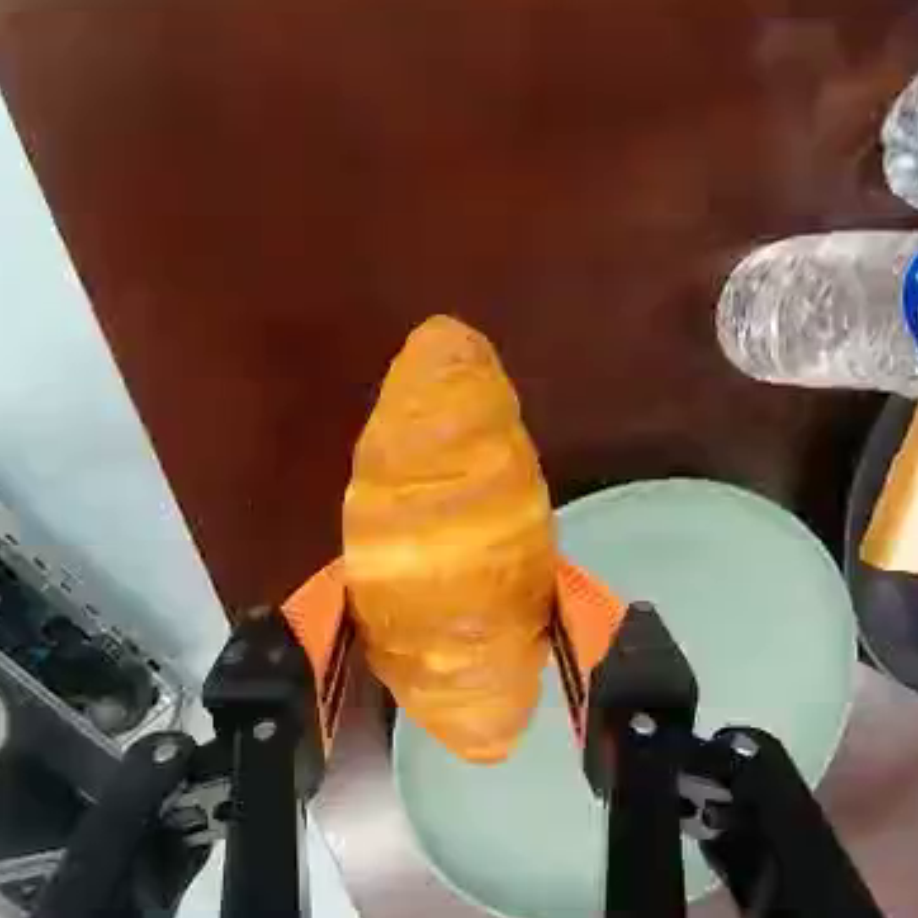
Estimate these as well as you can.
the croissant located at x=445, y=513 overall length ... 13 centimetres
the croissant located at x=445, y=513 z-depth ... 16 centimetres
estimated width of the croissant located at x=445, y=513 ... 6 centimetres
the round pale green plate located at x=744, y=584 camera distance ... 32 centimetres
